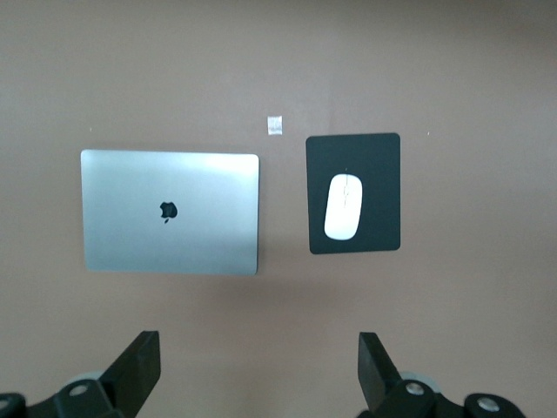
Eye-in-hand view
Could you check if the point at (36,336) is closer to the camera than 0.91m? Yes.
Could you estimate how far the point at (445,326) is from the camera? 0.626m.
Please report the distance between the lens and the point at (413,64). 0.566m.
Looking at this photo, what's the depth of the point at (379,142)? 0.581m.
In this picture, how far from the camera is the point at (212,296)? 0.614m.
